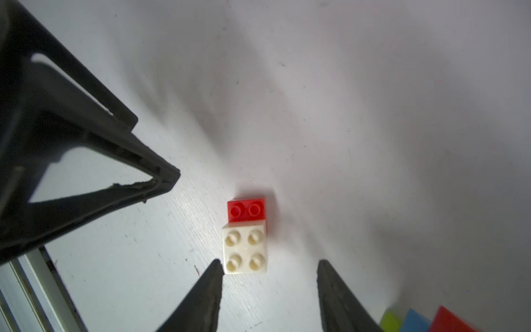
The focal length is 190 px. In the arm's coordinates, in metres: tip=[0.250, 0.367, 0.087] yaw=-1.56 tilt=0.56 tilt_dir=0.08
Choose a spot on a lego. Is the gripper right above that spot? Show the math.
Lego: at (244, 234)
Where the gripper would land: (268, 244)
Gap right in the image ≈ -0.018 m
Gap up in the image ≈ 0.007 m
Image right, in the arm's axes = (cos(yaw), sin(yaw)) = (cos(-1.56), sin(-1.56)) = (0.011, -1.000)
Image up, in the arm's axes = (-sin(yaw), cos(yaw)) = (1.000, 0.011)
Move = gap right * image right + gap up * image up = -0.018 * (0.011, -1.000) + 0.007 * (1.000, 0.011) = (0.007, 0.018) m
Target = tip + move = (0.250, 0.367) + (0.007, 0.018) = (0.257, 0.385) m
Length of the move = sqrt(0.007^2 + 0.018^2) = 0.019 m
Lined up (within 0.02 m)? 0.019 < 0.02, so yes
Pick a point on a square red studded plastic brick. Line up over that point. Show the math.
Square red studded plastic brick: at (247, 210)
Where the gripper would land: (268, 244)
Gap right in the image ≈ -0.019 m
Gap up in the image ≈ 0.021 m
Image right, in the arm's axes = (cos(yaw), sin(yaw)) = (cos(-1.56), sin(-1.56)) = (0.011, -1.000)
Image up, in the arm's axes = (-sin(yaw), cos(yaw)) = (1.000, 0.011)
Move = gap right * image right + gap up * image up = -0.019 * (0.011, -1.000) + 0.021 * (1.000, 0.011) = (0.021, 0.019) m
Target = tip + move = (0.250, 0.367) + (0.021, 0.019) = (0.271, 0.386) m
Length of the move = sqrt(0.021^2 + 0.019^2) = 0.028 m
Lined up already (within 0.02 m)? 0.028 >= 0.02, so no
